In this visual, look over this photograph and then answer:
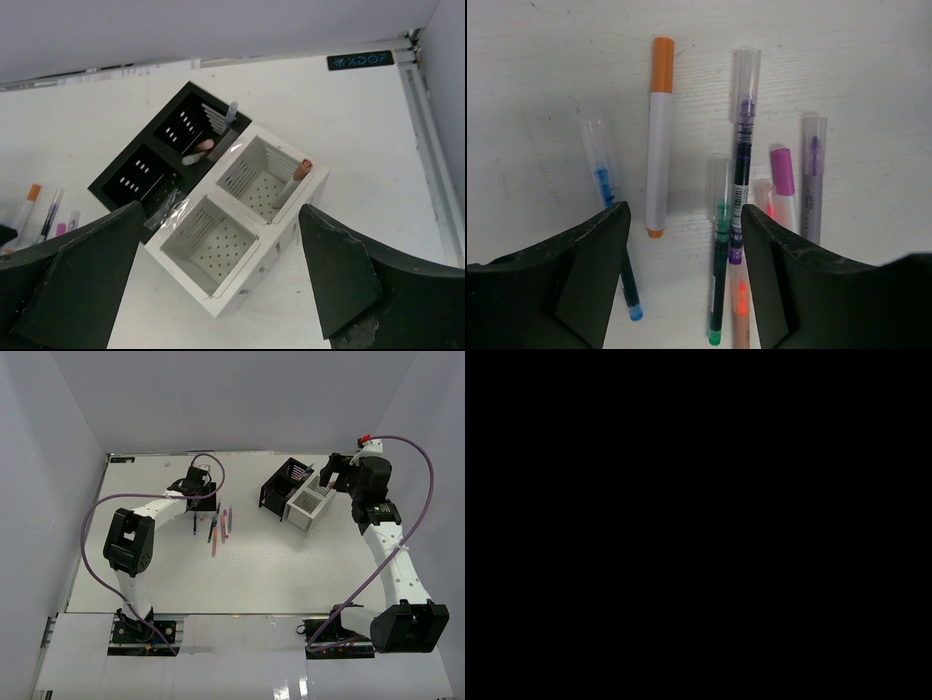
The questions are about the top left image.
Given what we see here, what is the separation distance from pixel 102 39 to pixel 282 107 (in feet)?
1.217

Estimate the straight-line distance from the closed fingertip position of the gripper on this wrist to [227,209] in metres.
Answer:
0.153

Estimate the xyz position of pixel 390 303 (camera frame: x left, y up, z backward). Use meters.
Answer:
(-0.037, -0.029, -0.067)

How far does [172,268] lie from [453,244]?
14.30 inches

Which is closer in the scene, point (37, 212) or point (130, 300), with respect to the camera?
point (130, 300)

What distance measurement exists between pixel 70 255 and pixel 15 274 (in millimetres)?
21

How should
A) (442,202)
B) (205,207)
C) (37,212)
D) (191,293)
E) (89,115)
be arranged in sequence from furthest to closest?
(89,115), (37,212), (442,202), (205,207), (191,293)

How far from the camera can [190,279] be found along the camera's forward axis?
28.2 cm

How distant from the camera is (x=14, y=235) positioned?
0.428 meters

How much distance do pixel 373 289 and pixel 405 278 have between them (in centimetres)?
1.6

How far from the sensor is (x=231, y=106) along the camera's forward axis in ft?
0.999

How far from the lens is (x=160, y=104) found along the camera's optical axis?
532mm

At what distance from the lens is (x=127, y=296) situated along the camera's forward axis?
1.365 feet

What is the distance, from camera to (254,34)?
0.525m

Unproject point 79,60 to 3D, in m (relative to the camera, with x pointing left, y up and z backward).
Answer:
(0.326, 0.251, -0.599)

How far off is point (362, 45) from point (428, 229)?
1.132ft

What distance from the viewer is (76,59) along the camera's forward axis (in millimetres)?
597

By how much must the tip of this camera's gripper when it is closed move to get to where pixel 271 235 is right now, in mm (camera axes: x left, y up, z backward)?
(-45, -40, -135)

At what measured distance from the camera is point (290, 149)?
1.030ft

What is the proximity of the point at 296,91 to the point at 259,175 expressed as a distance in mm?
180

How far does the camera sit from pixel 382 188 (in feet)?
1.346

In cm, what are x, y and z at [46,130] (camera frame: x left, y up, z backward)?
(36.8, 9.7, -55.8)

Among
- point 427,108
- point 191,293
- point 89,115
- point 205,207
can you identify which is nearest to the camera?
point 191,293

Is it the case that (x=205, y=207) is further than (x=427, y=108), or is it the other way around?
(x=427, y=108)

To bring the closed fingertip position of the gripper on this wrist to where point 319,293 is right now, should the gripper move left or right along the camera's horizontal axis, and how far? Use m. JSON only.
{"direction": "right", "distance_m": 0.043}

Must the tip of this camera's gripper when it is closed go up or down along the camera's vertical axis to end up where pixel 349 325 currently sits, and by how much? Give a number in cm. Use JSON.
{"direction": "down", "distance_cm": 3.0}

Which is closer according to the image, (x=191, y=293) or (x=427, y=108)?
(x=191, y=293)
